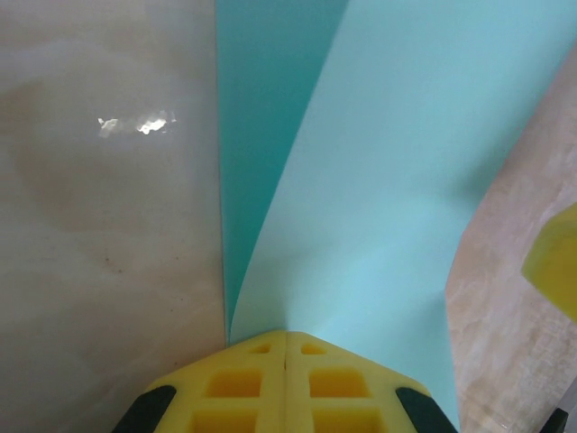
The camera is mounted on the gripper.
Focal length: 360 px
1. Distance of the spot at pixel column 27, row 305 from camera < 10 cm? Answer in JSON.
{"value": true}
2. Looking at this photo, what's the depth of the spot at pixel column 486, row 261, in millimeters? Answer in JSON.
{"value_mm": 161}
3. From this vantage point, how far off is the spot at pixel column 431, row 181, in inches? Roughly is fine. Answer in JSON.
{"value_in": 4}
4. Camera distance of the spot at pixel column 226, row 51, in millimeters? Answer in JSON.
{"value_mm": 63}
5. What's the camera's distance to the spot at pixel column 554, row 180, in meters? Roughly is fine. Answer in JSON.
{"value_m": 0.19}
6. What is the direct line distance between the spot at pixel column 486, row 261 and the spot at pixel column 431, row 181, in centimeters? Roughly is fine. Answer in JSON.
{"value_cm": 7}
